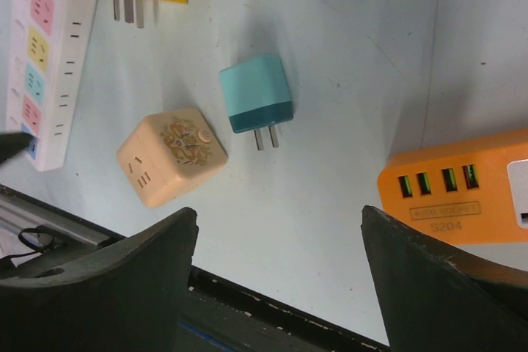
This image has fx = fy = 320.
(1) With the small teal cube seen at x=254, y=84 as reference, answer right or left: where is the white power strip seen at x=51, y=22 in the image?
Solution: Left.
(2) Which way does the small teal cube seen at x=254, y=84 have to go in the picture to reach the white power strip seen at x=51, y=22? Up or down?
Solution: Up.
